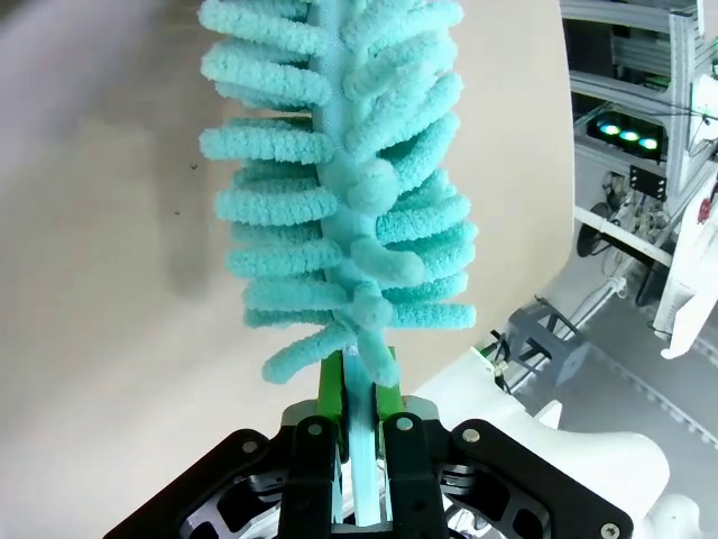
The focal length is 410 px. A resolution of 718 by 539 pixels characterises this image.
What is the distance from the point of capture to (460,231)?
0.403ft

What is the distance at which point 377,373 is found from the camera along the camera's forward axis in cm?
11.6

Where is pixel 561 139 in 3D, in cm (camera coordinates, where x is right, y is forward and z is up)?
(17.7, 31.8, 12.1)

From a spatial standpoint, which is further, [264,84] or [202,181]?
[202,181]

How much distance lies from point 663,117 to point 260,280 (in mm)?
1317

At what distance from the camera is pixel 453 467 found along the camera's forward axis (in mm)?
97

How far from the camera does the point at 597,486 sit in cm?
34.7

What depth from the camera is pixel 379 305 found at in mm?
108

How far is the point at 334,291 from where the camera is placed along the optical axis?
0.111 metres

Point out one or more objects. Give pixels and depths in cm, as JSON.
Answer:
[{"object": "fluffy teal duster", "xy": [338, 202], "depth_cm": 10.4}]

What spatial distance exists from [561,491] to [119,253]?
21.1cm

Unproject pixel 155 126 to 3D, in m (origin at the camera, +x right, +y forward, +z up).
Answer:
(-0.097, 0.166, 0.070)

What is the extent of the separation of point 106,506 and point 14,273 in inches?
8.84

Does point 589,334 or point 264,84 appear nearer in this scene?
point 264,84

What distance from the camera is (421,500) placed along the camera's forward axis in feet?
0.256

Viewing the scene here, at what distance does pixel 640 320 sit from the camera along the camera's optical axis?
8.755 feet

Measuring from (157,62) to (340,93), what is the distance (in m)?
0.115

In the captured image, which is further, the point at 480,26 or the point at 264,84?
the point at 480,26
